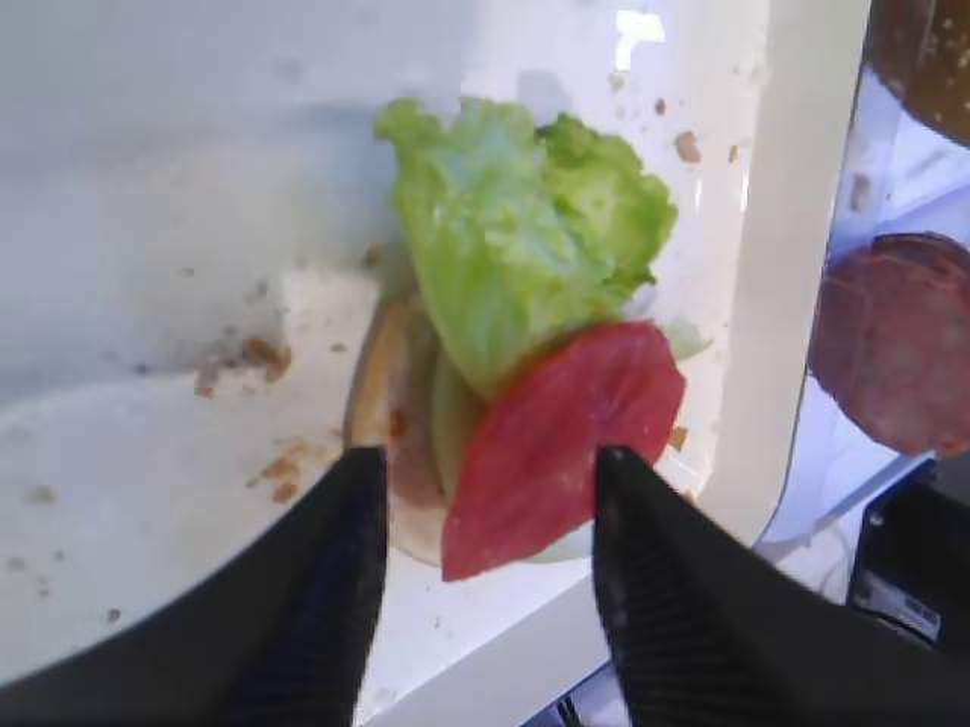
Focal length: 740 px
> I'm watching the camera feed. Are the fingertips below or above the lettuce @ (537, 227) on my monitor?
Below.
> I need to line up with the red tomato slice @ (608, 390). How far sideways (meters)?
0.03 meters to the right.
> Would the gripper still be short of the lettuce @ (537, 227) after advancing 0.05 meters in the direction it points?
No.
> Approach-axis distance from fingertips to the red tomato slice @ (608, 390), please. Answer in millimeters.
46 millimeters.
